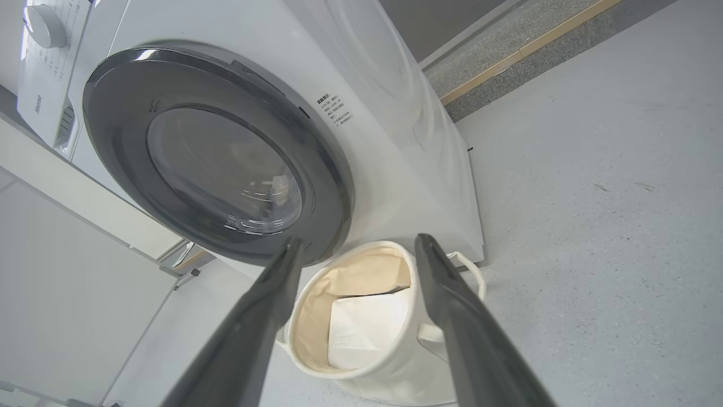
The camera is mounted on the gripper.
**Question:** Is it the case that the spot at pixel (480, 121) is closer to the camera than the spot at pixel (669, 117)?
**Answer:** no

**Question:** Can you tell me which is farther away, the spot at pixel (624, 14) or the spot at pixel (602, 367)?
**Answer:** the spot at pixel (624, 14)

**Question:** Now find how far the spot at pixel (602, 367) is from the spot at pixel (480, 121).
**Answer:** 75.3 cm

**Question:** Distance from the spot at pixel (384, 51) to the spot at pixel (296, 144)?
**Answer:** 28.9 cm

